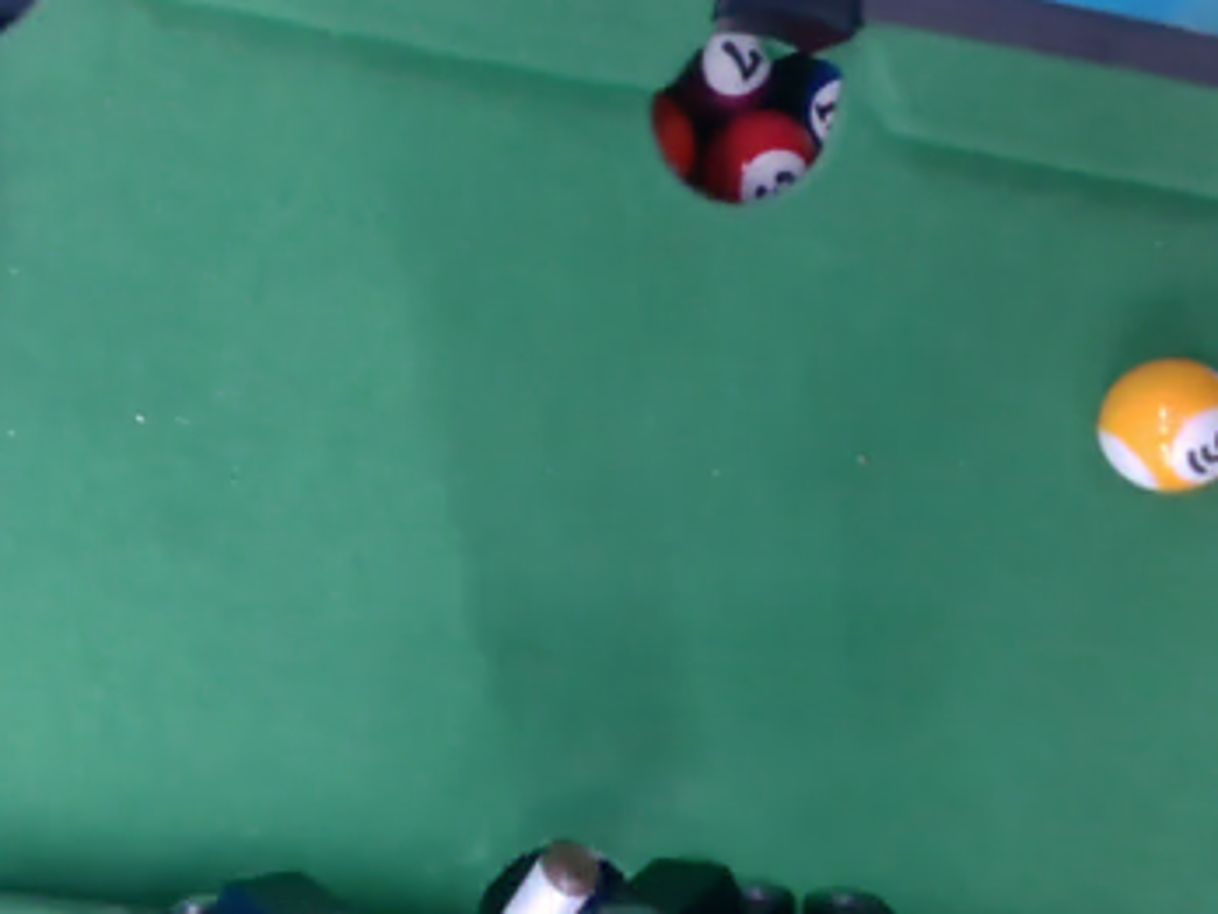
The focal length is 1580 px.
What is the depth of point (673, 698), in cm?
32.5
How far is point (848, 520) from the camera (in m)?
0.319
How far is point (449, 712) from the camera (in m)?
0.321
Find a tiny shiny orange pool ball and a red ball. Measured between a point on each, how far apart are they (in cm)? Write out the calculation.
Tiny shiny orange pool ball: at (1170, 428), depth ≈ 29.5 cm
Red ball: at (757, 162), depth ≈ 32.2 cm
Gap across the image ≈ 9.1 cm
Depth gap = 32.2 - 29.5 = 2.7 cm
Straight-line distance = sqrt(gap across the image^2 + depth gap^2) = sqrt(9.1^2 + 2.7^2) = 9.5 cm
